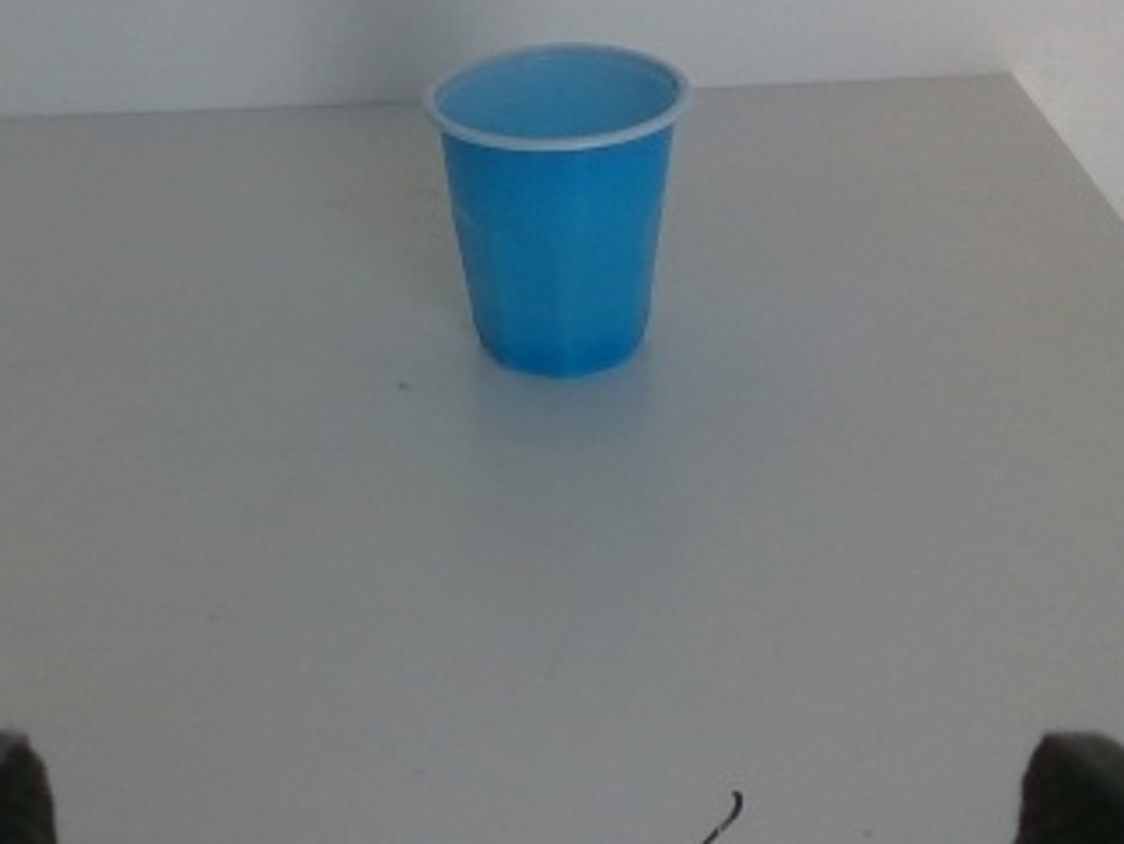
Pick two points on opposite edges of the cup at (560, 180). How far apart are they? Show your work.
Real span ≈ 9.3 cm
Endpoints: (560, 47), (560, 376)
Apparent span = 376 - 47 = 329 px
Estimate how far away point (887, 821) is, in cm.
30.4
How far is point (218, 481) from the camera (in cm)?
41.7
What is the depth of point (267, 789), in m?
0.321
